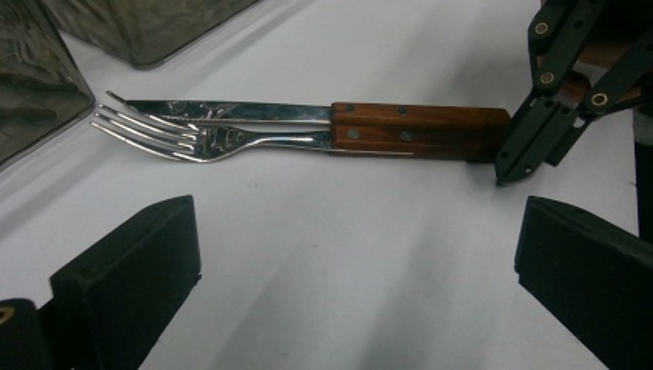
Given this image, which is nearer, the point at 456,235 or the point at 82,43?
the point at 456,235

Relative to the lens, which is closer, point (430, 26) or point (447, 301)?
point (447, 301)

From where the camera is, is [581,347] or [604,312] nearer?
[604,312]

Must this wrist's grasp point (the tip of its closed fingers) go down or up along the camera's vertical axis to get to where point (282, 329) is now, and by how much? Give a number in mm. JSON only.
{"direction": "down", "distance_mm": 43}

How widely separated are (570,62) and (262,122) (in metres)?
0.141

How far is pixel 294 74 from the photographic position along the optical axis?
0.204 meters

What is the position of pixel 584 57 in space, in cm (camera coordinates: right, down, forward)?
(12.2, -6.0, 15.7)

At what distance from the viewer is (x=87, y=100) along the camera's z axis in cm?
16.7

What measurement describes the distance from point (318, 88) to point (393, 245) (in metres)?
0.106

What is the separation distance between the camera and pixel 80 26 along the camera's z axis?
19.3 centimetres

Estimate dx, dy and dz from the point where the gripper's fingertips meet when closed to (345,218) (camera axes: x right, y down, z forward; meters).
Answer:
(-0.001, 0.007, 0.034)

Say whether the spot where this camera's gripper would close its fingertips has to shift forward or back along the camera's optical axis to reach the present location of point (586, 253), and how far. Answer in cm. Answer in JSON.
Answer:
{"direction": "back", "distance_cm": 5.0}

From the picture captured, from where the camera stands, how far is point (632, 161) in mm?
184

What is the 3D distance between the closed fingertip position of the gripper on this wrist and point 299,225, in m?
0.037

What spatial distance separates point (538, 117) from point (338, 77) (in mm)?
111

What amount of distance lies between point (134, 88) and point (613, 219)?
255 mm

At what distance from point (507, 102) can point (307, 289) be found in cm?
17.0

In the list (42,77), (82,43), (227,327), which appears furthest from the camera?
(82,43)

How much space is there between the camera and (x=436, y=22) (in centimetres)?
25.9

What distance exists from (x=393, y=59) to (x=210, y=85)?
0.391 ft

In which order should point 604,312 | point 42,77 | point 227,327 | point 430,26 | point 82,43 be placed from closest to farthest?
point 604,312 < point 227,327 < point 42,77 < point 82,43 < point 430,26

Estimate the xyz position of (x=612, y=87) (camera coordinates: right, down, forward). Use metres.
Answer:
(0.115, -0.039, 0.133)

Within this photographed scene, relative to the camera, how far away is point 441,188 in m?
0.161

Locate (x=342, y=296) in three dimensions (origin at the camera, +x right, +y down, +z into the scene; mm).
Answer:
(6, 42, 127)

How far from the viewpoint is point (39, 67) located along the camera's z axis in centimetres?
14.2

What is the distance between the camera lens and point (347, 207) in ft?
0.494

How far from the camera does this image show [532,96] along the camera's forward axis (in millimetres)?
149
